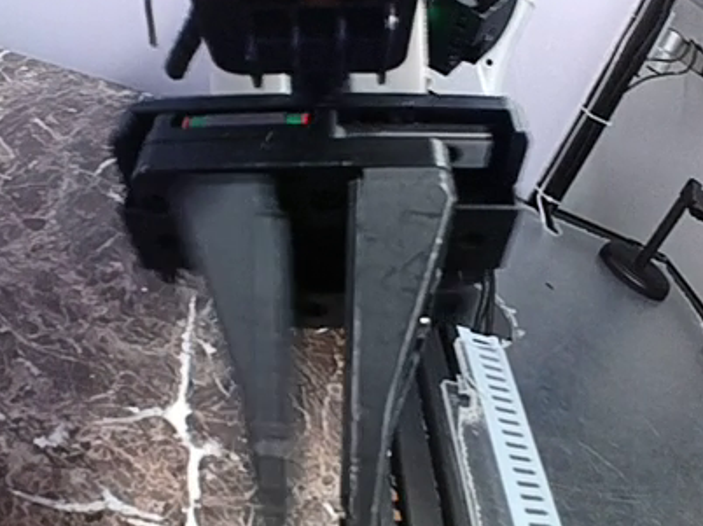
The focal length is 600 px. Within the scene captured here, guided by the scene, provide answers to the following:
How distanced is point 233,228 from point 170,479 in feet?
0.63

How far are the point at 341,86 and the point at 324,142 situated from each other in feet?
0.08

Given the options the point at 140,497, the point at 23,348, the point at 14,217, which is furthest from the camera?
the point at 14,217

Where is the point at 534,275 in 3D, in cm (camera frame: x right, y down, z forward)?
(19.3, 1.3, 61.6)

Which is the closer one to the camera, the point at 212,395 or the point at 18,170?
the point at 212,395

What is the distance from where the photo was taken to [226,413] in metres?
0.32

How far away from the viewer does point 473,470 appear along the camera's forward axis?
351mm

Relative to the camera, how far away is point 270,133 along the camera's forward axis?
13.6cm

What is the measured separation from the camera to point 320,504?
11.51 inches

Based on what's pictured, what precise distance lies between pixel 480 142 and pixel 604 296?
57.4 cm

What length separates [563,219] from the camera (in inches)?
31.91

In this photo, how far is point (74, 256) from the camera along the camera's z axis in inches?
14.38

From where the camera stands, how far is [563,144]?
2.463 feet

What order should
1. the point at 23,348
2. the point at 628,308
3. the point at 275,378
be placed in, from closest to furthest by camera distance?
1. the point at 275,378
2. the point at 23,348
3. the point at 628,308

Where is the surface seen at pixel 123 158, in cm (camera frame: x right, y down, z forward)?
(-5.5, -2.5, 13.6)

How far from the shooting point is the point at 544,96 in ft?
2.35

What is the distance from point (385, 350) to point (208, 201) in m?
0.05

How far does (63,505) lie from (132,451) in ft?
0.16

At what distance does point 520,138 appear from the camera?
0.14m

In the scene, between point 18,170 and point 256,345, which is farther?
point 18,170

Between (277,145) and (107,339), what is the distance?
0.776ft

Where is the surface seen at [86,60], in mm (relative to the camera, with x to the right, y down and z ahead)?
(-325, -248, 659)

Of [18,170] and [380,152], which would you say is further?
[18,170]
